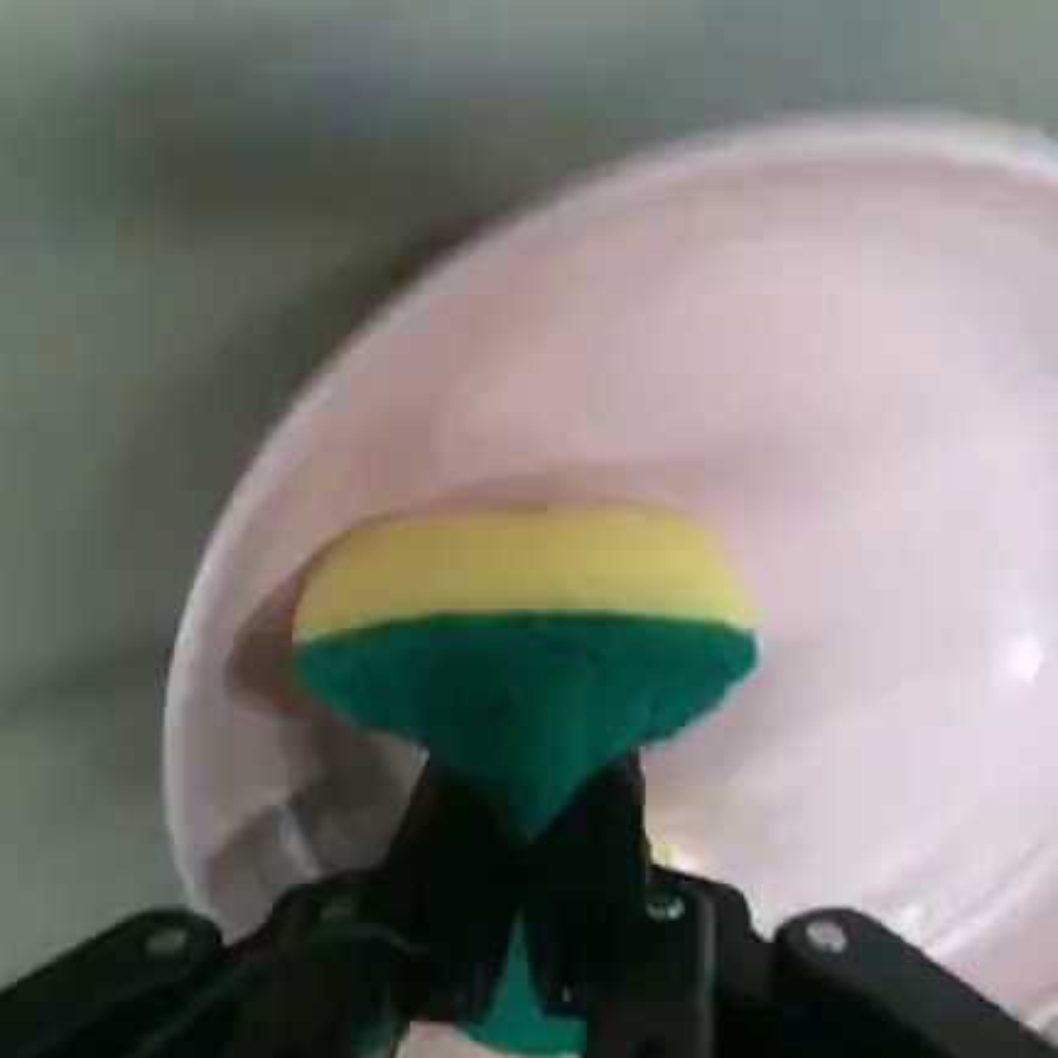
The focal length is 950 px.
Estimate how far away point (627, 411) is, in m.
0.15
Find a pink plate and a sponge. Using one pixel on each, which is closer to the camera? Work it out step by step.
Pink plate: at (988, 418), depth ≈ 16.5 cm
Sponge: at (529, 644), depth ≈ 13.7 cm
Depths: 13.7 < 16.5
Answer: sponge
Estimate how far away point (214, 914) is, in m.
0.15
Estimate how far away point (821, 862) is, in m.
0.19
